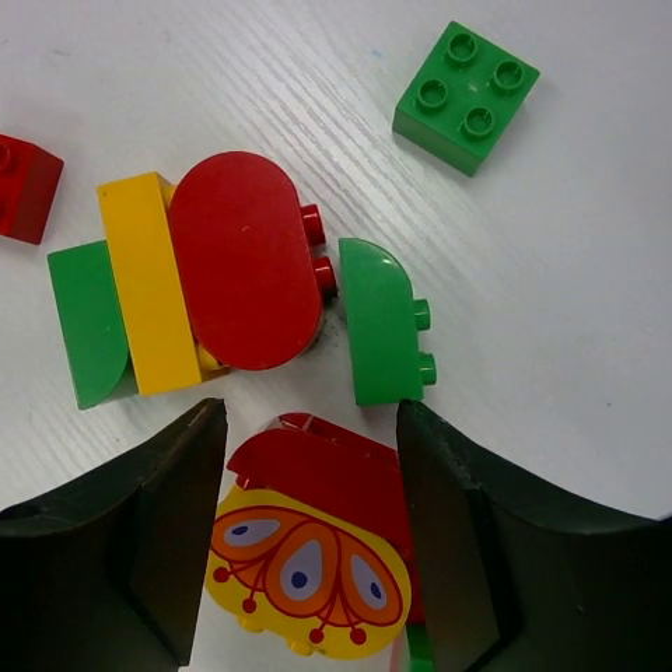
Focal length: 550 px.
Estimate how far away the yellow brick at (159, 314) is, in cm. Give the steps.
True size ≈ 6.1 cm
Edges: (132, 178), (174, 388)
Size in the image = √((174 − 132)² + (388 − 178)²) = 214 px
Depth = focal length × true size / size in the image = 550 × 6.1 / 214 = 15.7 cm
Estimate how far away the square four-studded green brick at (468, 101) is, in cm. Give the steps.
True size ≈ 3.0 cm
Edges: (420, 71), (506, 126)
Size in the image = √((506 − 420)² + (126 − 71)²) = 102 px
Depth = focal length × true size / size in the image = 550 × 3.0 / 102 = 16.2 cm
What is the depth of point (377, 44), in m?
0.18
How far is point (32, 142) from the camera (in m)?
0.19
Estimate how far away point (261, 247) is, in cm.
15.4
